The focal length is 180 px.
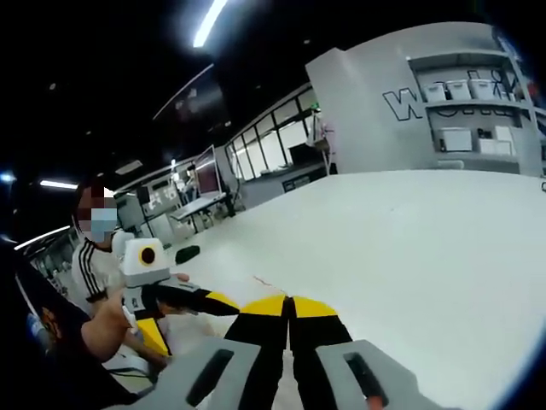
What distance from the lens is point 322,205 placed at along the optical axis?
2.232 ft

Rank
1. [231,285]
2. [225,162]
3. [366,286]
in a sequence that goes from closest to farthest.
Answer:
[366,286], [231,285], [225,162]

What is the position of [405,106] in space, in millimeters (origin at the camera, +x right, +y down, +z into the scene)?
(1532, -1322, 1566)

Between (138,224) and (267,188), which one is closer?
(267,188)

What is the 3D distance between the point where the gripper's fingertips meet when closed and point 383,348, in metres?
0.135

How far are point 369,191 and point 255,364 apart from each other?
0.737m

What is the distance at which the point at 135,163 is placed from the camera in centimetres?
397.9

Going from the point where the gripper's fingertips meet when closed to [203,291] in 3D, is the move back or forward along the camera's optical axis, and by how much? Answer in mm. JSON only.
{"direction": "forward", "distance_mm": 95}

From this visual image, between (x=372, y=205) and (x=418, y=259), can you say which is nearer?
(x=418, y=259)

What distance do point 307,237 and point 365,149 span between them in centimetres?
236.1

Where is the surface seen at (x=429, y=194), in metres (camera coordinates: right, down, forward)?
(0.489, -0.060, 0.452)

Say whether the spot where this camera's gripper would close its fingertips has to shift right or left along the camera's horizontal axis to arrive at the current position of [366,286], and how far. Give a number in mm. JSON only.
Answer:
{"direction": "right", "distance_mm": 115}

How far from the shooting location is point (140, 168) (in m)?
4.340

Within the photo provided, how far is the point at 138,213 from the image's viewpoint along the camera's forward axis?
4302 mm

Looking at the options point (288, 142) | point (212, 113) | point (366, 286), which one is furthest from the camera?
point (288, 142)

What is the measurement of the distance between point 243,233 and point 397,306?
1.765ft

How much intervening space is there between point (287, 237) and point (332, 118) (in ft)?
8.566

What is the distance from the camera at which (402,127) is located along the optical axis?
1750 mm

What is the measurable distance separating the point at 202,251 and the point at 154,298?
1.317ft

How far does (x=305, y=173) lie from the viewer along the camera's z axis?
8.899 feet

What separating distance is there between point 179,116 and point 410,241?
110.9 centimetres

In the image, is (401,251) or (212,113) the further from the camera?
(212,113)

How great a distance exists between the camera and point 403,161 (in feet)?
6.310

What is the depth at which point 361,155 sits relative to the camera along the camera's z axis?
238.8 centimetres

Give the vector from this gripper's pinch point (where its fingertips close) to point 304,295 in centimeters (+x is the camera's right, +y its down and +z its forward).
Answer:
(2.4, 7.7, 13.4)

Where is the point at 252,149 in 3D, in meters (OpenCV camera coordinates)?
(-0.952, -1.931, 5.292)

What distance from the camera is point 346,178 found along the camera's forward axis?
1.035 m
